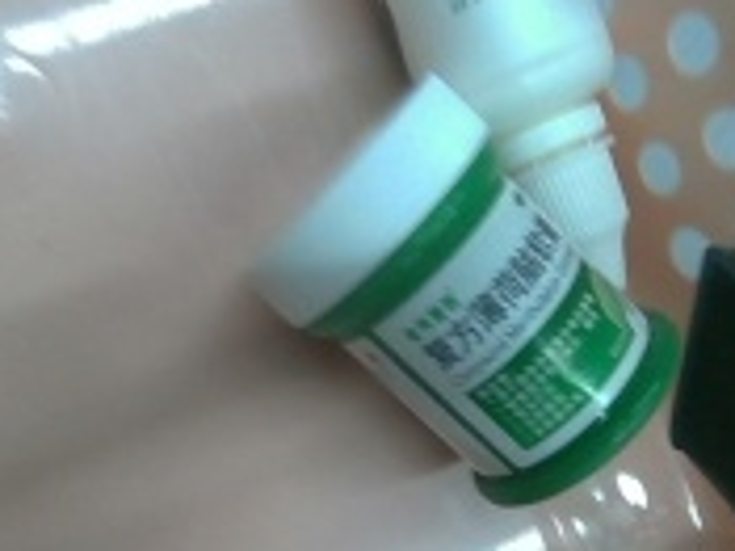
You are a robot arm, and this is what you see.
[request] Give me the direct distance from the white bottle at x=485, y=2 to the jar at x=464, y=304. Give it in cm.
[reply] 4.8 centimetres
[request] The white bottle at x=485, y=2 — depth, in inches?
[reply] 5.6 inches
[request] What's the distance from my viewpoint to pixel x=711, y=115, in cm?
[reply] 14.4 centimetres
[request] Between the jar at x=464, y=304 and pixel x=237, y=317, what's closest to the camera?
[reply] The jar at x=464, y=304
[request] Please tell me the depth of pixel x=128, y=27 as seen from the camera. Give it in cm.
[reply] 15.0 centimetres
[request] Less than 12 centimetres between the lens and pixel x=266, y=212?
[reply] No
